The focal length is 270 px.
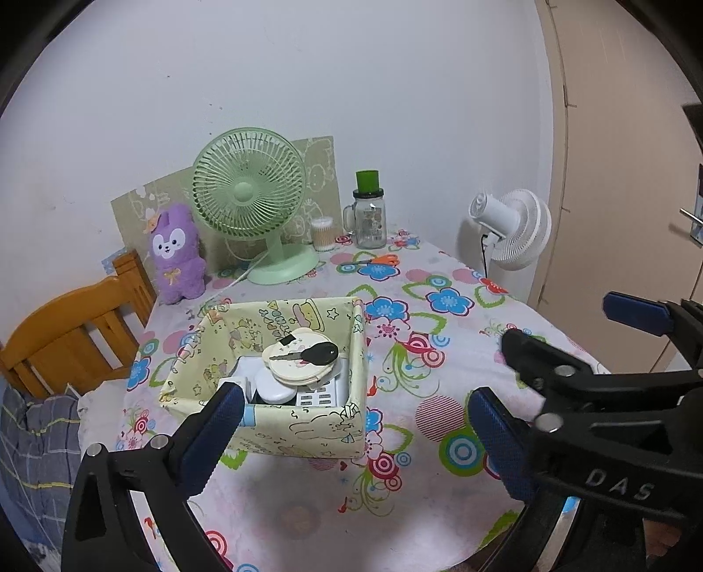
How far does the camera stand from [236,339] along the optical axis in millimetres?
344

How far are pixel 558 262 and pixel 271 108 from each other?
1.351 m

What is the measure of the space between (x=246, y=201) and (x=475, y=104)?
2.655 ft

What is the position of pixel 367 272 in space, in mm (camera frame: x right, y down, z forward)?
(29, -72, 550)

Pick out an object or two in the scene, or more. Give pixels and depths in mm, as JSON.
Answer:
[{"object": "white pebble-shaped case", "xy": [273, 390], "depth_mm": 270}, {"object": "round cream case", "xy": [299, 365], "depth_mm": 268}, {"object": "flowered worktop", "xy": [440, 308], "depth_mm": 430}, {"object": "black-headed key", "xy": [323, 353], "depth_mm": 274}]

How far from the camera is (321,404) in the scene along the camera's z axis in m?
0.271

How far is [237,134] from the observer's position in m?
0.348

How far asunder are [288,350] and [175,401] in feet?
0.440

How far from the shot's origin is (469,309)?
1.385 feet

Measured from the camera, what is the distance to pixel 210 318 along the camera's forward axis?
1.006ft

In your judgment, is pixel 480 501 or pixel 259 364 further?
pixel 259 364

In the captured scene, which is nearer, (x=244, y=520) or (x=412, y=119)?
(x=244, y=520)

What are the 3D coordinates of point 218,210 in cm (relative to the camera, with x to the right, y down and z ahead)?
(-23.9, -17.1, 41.1)

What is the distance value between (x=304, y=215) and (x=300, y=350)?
487mm

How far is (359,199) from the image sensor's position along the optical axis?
58.0cm

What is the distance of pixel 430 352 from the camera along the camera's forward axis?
1.160 ft

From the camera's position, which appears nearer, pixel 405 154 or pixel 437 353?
pixel 437 353

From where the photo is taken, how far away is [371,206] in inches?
23.00
